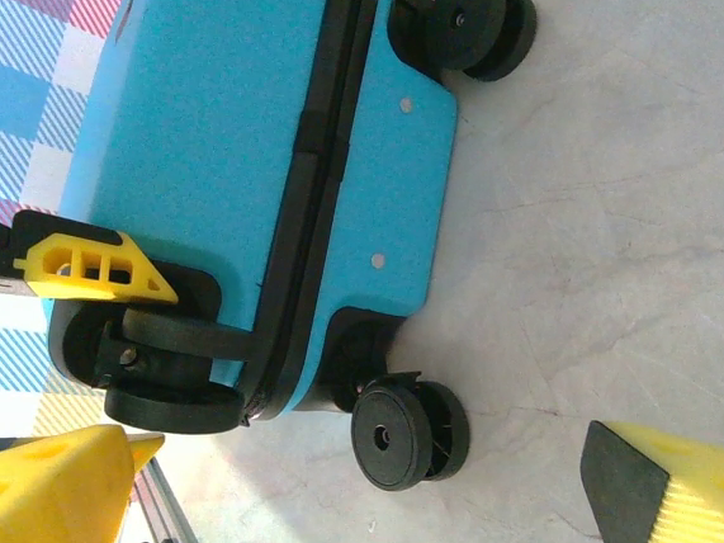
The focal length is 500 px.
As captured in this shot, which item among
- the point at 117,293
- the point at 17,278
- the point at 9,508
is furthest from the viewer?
the point at 117,293

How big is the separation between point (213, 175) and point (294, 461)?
278 mm

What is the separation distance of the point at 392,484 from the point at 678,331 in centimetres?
15.9

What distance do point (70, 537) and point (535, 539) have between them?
228 mm

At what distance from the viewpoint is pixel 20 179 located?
2.190 ft

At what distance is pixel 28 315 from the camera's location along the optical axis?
0.689 metres

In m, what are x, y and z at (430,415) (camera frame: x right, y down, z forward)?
(0.039, 0.081, 0.284)

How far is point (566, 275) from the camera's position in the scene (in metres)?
0.258

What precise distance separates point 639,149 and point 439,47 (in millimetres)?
141

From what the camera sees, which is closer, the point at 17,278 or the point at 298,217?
the point at 17,278

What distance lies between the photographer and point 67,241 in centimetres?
18.5

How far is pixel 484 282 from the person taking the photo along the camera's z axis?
30.0 cm

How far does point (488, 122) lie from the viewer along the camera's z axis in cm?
32.4

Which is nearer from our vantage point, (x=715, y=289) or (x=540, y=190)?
(x=715, y=289)

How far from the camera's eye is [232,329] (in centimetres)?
21.6

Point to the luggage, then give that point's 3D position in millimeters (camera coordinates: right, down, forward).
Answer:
[216, 121], at (-73, -75, 245)

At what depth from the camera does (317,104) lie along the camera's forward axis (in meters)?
0.270

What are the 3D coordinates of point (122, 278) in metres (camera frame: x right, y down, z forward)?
(-0.100, 0.003, 0.205)
